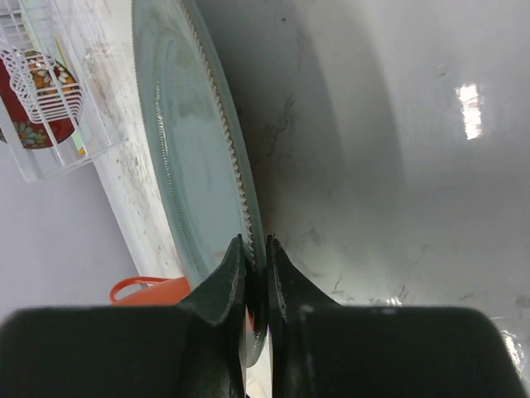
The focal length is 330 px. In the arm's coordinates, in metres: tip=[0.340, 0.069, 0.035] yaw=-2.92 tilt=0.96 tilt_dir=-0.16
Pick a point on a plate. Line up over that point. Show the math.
Plate: pixel (197, 149)
Spot straight below the gripper: (304, 222)
Offset right in the picture ≈ -0.095 m
Offset up in the picture ≈ 0.009 m
Picture right, in the arm's axes = (cos(yaw), sin(yaw)) = (cos(-2.92), sin(-2.92)) = (-0.976, -0.220)
Picture up, in the arm's axes = (-sin(yaw), cos(yaw)) = (0.220, -0.976)
Move = offset right × picture right + offset up × picture up = -0.095 × (-0.976, -0.220) + 0.009 × (0.220, -0.976) = (0.095, 0.012) m
Target = tip + move = (0.340, 0.069) + (0.095, 0.012) = (0.435, 0.081) m
Distance to move = √(0.095² + 0.012²) = 0.096 m
Lined up to begin with (within 0.02 m)? 0.096 ≥ 0.02, so no
